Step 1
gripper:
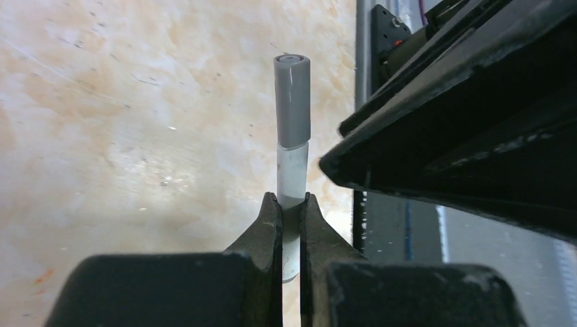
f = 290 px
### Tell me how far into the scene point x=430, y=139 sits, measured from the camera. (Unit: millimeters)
84

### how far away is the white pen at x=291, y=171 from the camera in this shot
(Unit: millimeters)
113

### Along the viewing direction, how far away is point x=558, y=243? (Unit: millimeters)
514

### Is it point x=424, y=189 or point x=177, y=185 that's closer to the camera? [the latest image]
point x=424, y=189

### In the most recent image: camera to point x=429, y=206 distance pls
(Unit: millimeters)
317

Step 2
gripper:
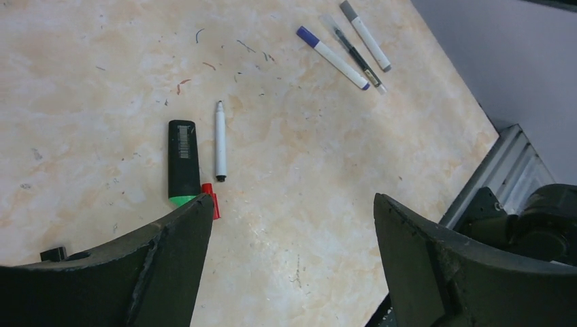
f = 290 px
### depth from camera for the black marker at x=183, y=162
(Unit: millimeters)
261

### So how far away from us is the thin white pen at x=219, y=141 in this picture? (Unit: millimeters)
289

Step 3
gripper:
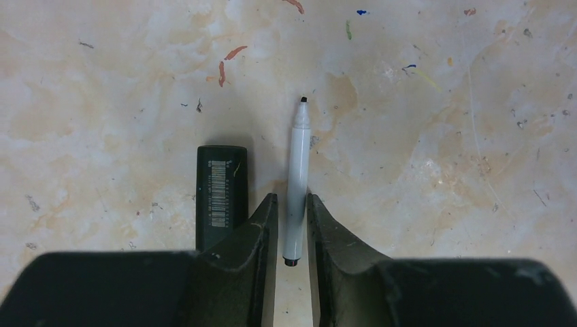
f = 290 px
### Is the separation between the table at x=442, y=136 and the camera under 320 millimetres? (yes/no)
yes

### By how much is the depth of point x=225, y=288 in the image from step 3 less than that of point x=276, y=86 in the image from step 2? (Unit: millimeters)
302

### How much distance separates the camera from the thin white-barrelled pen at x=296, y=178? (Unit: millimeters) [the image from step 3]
145

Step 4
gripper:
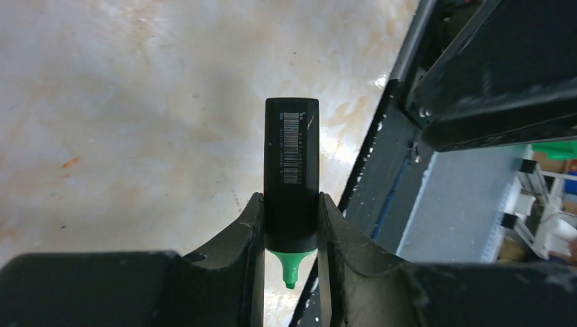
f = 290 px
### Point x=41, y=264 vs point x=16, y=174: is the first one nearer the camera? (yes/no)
yes

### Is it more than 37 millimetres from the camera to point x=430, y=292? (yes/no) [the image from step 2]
yes

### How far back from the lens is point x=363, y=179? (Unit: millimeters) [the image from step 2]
369

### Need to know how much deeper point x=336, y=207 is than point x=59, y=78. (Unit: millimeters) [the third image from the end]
92

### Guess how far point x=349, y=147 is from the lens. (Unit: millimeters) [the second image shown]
372

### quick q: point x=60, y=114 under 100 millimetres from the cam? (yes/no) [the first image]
no

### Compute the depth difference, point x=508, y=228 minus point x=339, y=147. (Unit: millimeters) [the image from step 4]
351

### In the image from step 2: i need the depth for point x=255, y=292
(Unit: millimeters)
273

